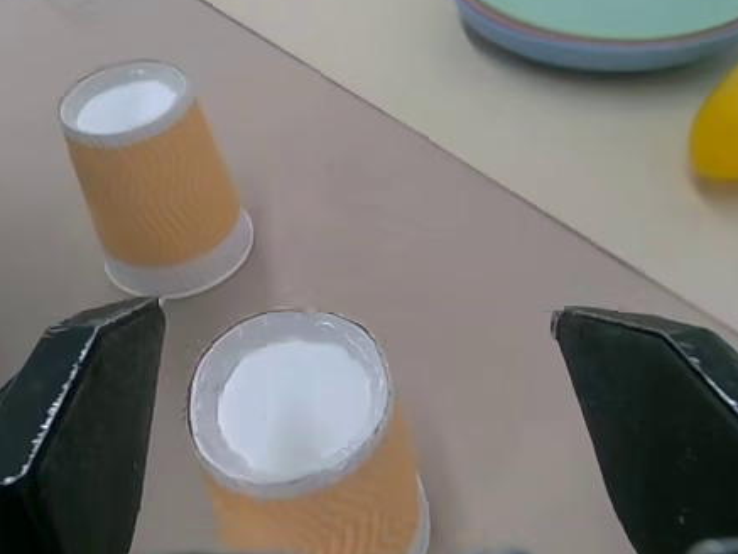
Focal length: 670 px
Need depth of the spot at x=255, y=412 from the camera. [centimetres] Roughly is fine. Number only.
17
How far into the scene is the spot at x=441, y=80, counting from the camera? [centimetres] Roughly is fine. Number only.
43
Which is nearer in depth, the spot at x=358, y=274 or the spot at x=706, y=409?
spot at x=706, y=409
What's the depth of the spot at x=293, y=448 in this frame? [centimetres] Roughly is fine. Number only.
17
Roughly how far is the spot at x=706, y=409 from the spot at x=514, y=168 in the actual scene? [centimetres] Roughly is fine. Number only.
31
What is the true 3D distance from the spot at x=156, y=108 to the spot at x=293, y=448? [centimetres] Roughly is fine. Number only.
16
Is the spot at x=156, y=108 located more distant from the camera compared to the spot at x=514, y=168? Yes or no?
no
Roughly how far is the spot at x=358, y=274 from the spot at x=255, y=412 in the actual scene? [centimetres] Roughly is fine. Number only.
16
